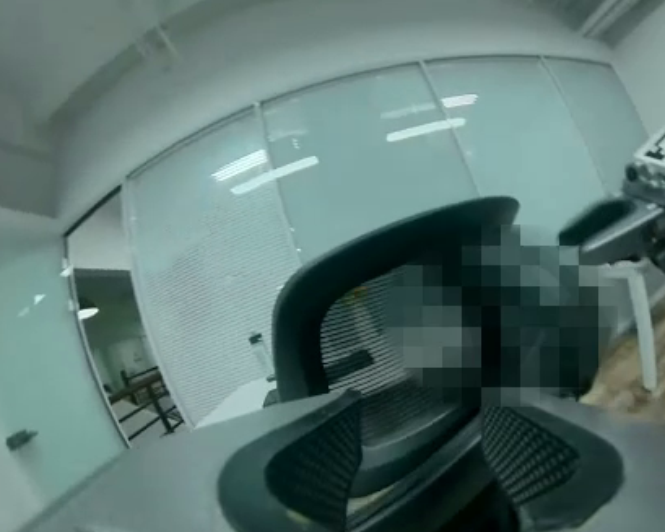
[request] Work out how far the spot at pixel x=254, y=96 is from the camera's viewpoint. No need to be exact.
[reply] approx. 57 inches
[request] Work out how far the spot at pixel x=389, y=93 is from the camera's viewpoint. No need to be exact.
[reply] approx. 52 inches
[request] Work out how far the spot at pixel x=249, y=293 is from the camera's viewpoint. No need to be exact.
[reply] approx. 54 inches
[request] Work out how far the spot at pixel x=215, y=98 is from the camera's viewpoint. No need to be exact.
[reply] approx. 59 inches
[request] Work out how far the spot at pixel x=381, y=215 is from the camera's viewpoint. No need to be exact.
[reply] approx. 51 inches
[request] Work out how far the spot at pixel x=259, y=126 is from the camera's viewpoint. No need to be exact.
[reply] approx. 56 inches
